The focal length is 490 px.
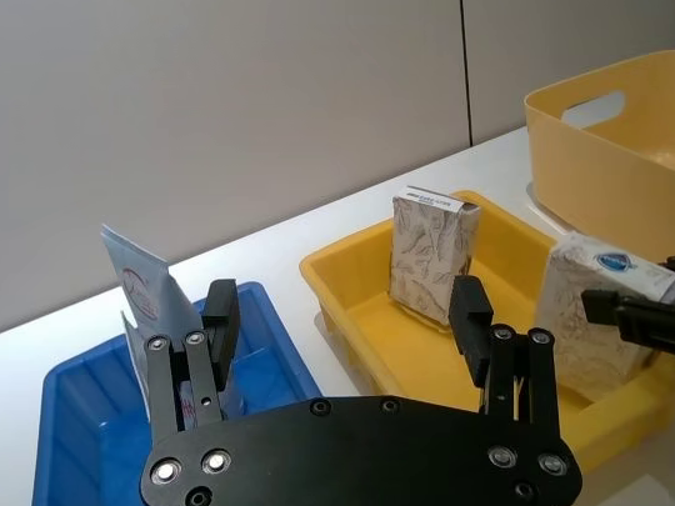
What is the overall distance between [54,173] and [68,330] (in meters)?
0.167

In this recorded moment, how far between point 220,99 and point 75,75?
0.141 metres

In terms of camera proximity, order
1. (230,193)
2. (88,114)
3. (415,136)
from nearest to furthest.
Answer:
(88,114)
(230,193)
(415,136)

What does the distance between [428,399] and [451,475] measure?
27.5 centimetres

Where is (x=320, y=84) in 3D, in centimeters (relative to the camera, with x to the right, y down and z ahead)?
(-2.0, -19.7, 56.7)

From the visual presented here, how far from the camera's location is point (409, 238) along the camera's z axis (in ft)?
1.307

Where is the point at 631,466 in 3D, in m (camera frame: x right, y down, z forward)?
(0.181, 0.131, 0.307)

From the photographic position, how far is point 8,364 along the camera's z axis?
1.586 ft

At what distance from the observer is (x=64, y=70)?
0.438 metres

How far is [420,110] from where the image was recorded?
656 millimetres

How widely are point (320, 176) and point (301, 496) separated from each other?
0.547 metres

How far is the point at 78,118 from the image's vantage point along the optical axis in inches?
18.15

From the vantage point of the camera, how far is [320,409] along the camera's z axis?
4.77 inches

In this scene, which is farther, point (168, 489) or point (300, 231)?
point (300, 231)

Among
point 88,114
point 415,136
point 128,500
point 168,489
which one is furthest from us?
point 415,136

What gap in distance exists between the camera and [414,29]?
0.589 metres

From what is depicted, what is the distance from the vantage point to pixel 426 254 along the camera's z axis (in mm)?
391

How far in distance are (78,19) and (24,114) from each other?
10.0cm

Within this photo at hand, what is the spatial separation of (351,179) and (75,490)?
1.514 feet

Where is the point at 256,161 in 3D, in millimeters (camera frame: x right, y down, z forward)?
(-95, -108, 576)

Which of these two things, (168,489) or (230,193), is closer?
(168,489)

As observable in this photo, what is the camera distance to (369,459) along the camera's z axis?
0.357 feet

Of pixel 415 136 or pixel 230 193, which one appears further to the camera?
pixel 415 136
